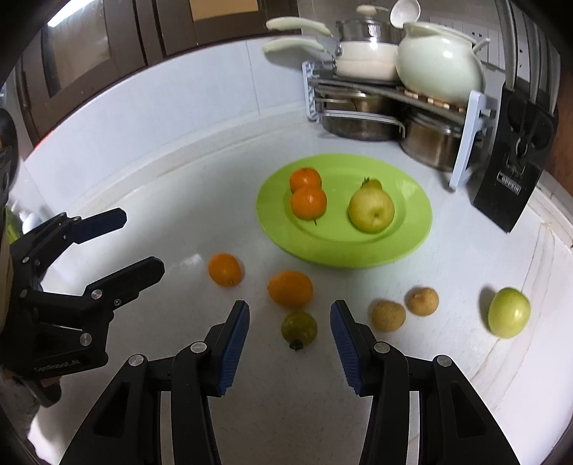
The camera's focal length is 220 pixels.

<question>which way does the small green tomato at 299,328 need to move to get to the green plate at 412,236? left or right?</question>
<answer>right</answer>
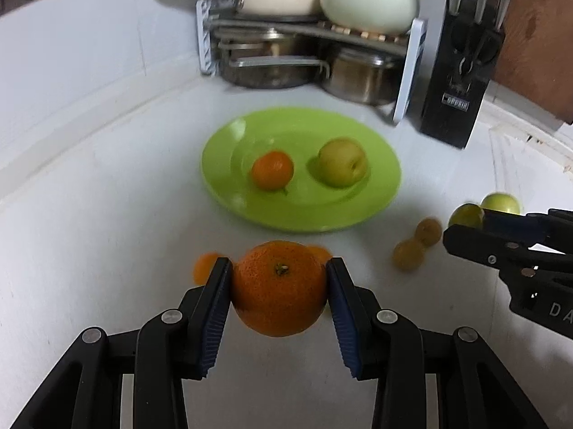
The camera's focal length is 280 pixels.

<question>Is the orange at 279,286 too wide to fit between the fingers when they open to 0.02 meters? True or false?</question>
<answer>True</answer>
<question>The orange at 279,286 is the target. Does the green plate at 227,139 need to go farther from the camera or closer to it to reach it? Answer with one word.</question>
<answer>closer</answer>
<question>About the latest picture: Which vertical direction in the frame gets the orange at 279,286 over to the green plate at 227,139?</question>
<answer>up</answer>
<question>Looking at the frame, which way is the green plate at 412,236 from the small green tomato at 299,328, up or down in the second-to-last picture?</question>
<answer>up</answer>
